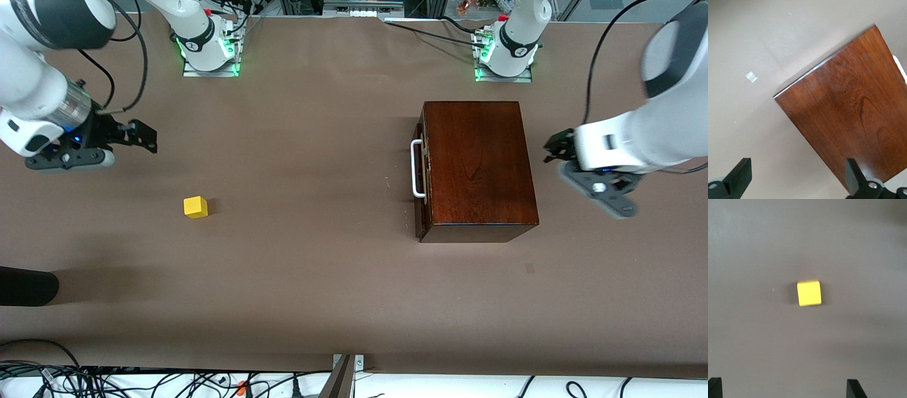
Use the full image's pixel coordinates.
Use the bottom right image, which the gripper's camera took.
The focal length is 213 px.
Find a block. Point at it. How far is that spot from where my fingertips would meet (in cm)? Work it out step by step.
Where the fingertips would meet: at (786, 384), depth ≈ 16.4 cm
Block: at (809, 293), depth ≈ 48.7 cm
Ahead = object depth - fingertip depth = 48.7 - 16.4 = 32.3 cm
Right of the fingertips ≈ 3.2 cm
Down from the fingertips ≈ -9.2 cm
Total distance = √(ahead² + right² + down²) = √(32.3² + 3.2² + (-9.2)²) = 33.7 cm
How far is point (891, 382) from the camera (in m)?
0.560
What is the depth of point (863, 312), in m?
0.520
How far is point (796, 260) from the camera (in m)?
0.497
